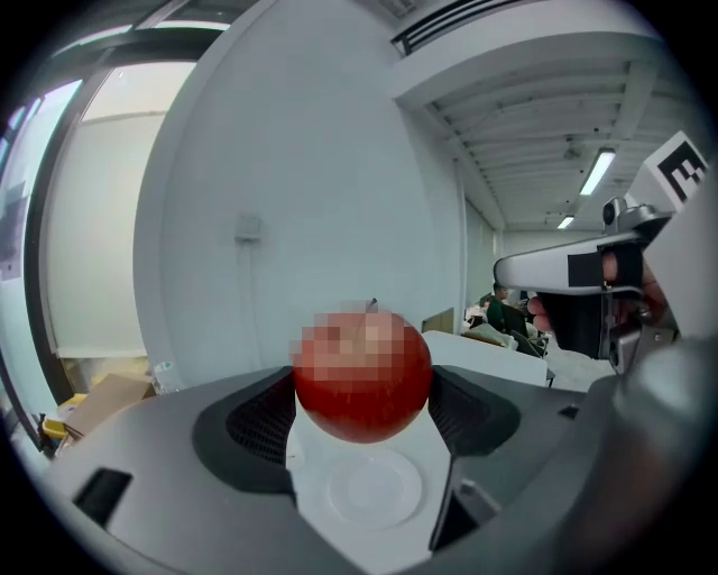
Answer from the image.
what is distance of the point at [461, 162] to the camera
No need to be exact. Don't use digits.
One hundred seventy centimetres
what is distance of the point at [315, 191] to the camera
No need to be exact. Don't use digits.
Sixty-two centimetres
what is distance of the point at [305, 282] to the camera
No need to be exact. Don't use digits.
Sixty-four centimetres
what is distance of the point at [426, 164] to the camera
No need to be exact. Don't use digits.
One hundred sixteen centimetres
